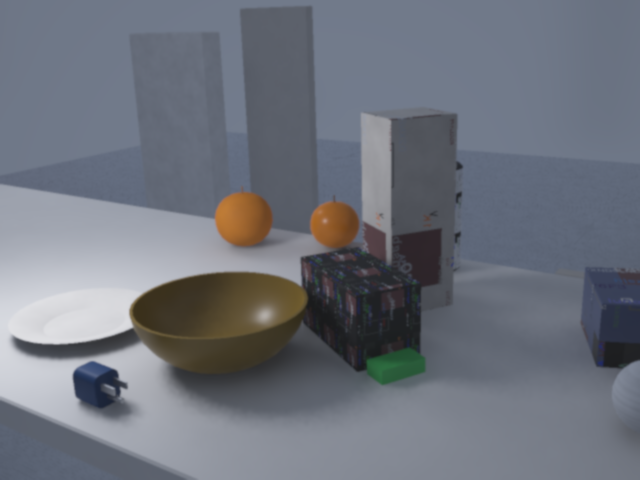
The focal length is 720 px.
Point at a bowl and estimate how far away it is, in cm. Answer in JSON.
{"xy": [219, 316], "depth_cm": 74.3}
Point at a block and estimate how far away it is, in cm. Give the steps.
Location: (396, 366)
Opposite edges: (367, 374), (424, 357)
Span in the image = √((424 - 367)² + (374 - 357)²) = 59 px
Actual span ≈ 5.2 cm
Distance from the camera = focal length × actual span / span in the image = 720 × 5.2 / 59 = 63.5 cm
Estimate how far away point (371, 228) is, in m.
0.779
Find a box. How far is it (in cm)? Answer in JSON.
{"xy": [360, 305], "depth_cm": 63.3}
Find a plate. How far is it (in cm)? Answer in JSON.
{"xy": [75, 317], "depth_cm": 78.3}
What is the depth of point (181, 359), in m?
0.615
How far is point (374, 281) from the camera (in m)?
0.661
